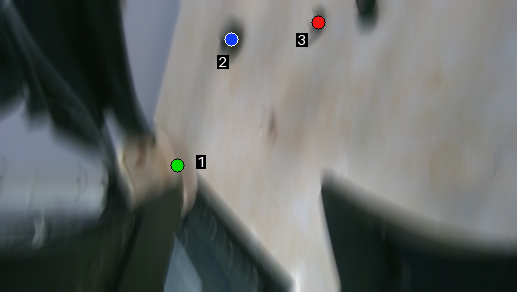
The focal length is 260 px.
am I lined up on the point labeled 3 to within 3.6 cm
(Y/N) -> N
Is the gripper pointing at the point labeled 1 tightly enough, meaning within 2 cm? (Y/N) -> N
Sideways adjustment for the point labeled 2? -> left: 4.4 cm
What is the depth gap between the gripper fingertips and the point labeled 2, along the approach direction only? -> roughly 35.8 cm
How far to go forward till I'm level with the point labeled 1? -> roughly 2.2 cm
